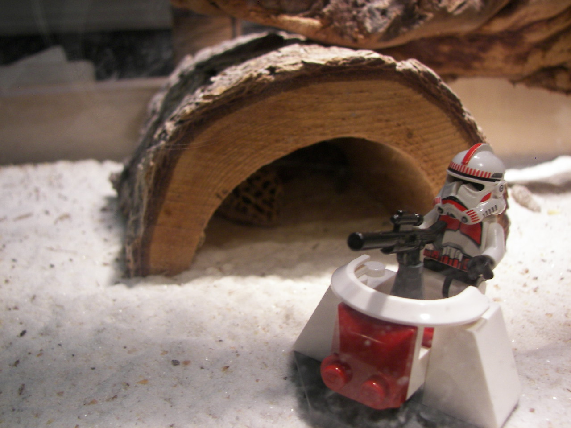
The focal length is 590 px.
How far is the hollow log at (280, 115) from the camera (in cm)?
22.1
